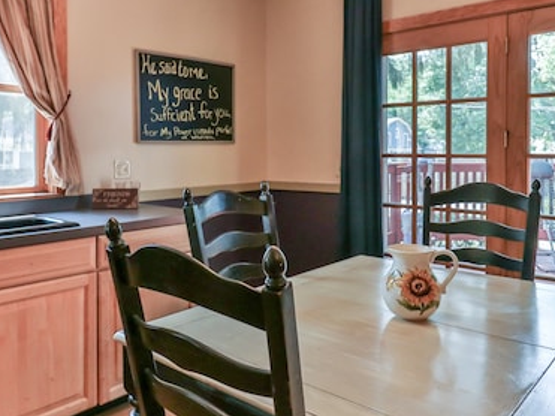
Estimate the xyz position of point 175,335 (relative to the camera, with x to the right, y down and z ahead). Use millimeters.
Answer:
(-177, 221, 935)

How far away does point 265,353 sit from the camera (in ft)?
4.14

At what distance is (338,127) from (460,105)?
2.66 feet

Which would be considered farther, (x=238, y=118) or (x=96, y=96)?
(x=238, y=118)

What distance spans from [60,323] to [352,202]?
2041mm

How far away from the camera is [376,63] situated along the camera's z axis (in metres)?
3.56

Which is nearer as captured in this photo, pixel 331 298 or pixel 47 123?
pixel 331 298

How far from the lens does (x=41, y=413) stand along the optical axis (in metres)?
2.24

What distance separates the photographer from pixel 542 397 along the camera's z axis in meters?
1.09

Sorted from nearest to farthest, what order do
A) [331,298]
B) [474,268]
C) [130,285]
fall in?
[130,285], [331,298], [474,268]

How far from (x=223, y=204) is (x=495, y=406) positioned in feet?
4.21

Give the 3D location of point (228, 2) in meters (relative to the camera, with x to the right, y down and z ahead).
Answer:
(-0.36, -1.45, 3.87)

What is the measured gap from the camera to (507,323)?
1525mm

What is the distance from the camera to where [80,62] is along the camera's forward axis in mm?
2930

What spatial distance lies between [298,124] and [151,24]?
4.24ft

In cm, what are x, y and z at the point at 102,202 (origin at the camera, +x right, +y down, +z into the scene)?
(-96, -3, 292)

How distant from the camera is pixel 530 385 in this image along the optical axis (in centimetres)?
115

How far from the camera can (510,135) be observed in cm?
322

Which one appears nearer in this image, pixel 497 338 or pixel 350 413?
pixel 350 413

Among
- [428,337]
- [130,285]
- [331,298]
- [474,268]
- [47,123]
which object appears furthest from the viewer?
[474,268]

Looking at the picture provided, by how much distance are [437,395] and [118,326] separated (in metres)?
1.84

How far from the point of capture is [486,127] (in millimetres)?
3295

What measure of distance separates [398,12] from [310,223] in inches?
59.9
